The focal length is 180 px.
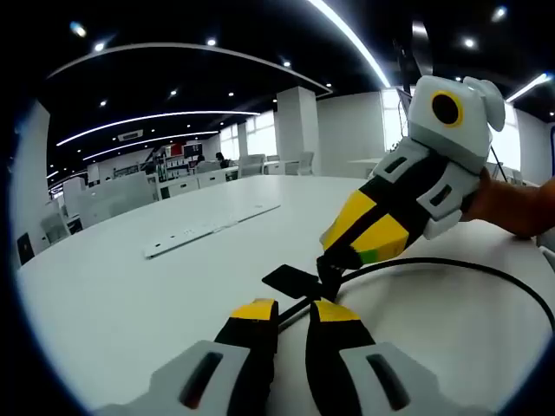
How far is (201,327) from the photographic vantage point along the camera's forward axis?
0.11 meters

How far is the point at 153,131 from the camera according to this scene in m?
4.86

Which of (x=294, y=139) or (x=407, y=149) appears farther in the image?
(x=294, y=139)

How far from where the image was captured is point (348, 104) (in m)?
4.37

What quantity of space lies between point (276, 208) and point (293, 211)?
0.161 ft

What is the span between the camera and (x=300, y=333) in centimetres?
11.2

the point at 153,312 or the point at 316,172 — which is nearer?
the point at 153,312

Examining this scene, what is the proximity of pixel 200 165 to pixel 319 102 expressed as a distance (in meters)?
3.98

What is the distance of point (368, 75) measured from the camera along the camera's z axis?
3165mm

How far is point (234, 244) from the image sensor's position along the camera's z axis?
257mm

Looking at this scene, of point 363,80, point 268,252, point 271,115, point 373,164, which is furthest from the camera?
point 271,115

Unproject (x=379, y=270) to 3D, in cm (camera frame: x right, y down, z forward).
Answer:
(9.3, 6.0, 16.8)

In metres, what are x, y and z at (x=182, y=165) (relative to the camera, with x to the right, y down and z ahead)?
(-3.945, -1.740, 5.686)

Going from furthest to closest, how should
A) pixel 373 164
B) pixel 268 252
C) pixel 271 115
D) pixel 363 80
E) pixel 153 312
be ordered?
pixel 271 115 → pixel 363 80 → pixel 373 164 → pixel 268 252 → pixel 153 312

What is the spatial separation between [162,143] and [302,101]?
547.5 cm

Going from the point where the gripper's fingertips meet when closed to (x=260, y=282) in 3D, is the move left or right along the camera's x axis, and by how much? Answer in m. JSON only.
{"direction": "left", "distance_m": 0.027}

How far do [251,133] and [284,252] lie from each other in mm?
7006

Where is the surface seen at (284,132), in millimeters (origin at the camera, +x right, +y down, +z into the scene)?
(-145, -2090, 4375)

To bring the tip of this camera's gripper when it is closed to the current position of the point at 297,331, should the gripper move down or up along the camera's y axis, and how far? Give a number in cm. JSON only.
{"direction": "down", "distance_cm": 3.5}

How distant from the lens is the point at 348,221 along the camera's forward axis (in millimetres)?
118

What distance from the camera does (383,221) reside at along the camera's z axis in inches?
4.15

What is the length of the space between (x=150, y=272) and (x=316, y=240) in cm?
23.9

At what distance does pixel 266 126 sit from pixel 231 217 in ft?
21.15

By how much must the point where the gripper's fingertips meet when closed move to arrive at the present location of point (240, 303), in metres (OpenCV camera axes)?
(-0.042, 0.029, 0.019)

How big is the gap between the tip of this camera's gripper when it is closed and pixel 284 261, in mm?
84

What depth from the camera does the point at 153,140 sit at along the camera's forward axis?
519.5cm
